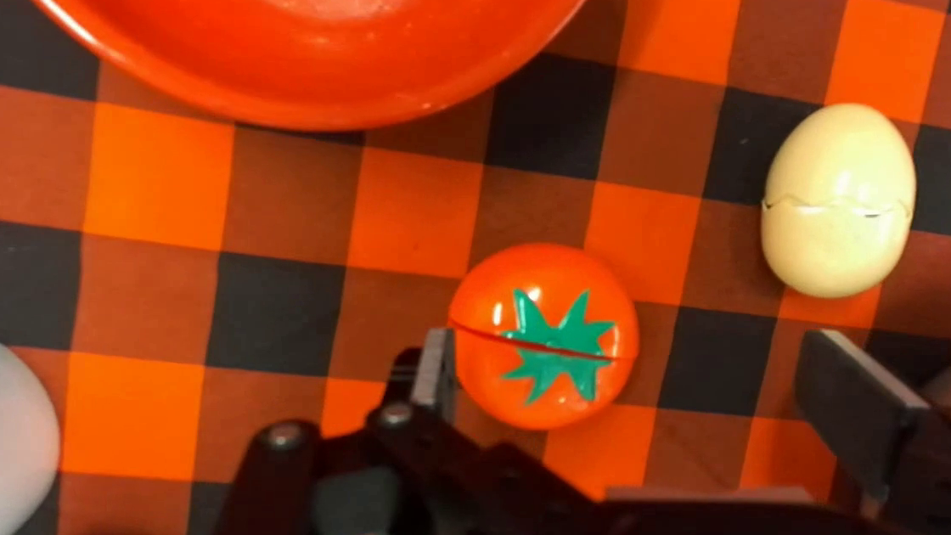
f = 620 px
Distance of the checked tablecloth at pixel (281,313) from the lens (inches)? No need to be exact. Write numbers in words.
eight inches

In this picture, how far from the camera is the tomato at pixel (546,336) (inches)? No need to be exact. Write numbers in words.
seven inches

